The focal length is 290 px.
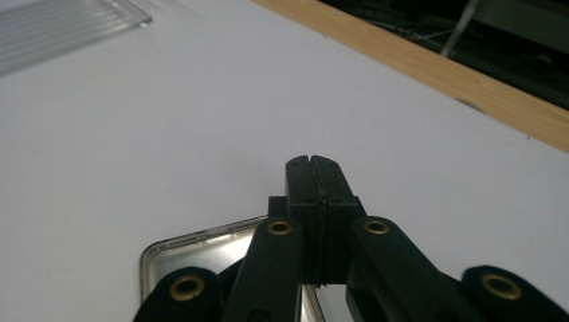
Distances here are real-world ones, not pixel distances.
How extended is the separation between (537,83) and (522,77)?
0.231 feet

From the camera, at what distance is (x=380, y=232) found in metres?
0.07

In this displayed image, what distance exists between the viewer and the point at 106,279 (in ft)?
0.47

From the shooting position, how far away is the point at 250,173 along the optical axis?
0.621ft

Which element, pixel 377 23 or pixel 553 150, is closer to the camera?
pixel 553 150

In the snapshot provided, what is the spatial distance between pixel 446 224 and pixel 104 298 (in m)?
0.19

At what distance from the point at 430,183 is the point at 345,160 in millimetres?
59

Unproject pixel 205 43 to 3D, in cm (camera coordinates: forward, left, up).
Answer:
(27.1, 7.2, 10.9)

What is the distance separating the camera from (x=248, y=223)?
0.551ft

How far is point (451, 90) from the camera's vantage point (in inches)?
11.55

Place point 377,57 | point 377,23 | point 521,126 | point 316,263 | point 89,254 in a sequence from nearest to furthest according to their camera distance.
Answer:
point 316,263 → point 89,254 → point 521,126 → point 377,57 → point 377,23

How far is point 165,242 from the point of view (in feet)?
0.52

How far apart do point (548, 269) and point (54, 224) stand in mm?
279

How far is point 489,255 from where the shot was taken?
0.17 m

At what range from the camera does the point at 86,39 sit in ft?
0.83

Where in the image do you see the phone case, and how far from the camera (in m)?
[200, 251], 0.156 m

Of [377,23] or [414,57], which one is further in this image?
[377,23]

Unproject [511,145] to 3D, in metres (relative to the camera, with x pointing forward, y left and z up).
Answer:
(0.226, -0.178, 0.012)
